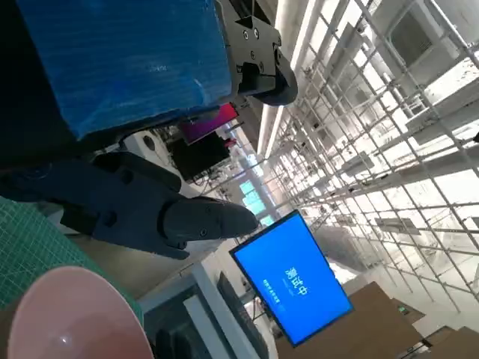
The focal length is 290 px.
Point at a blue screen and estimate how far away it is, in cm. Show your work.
Position in the image: (291, 276)
Opposite edges: (262, 230), (326, 325)
Size in the image = sqrt((326 - 262)^2 + (325 - 230)^2) = 115 px
True size ≈ 48.7 cm
Distance = focal length * true size / size in the image = 290 * 48.7 / 115 = 122.8 cm
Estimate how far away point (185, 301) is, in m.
1.056
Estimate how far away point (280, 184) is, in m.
5.803
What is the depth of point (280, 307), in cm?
121.2
